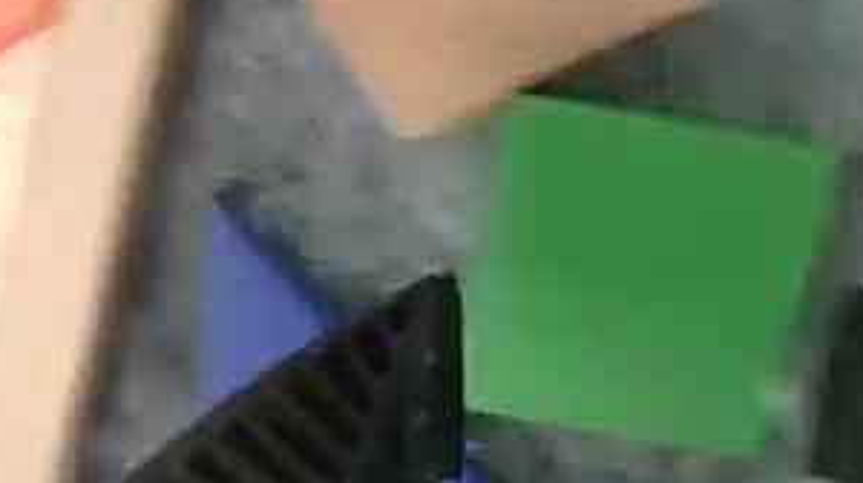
Tell me how wide the green square is. In cm, please. Return JSON. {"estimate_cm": 3.5}
What distance is the green square from the camera at? In cm, please. Return JSON. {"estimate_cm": 13.9}
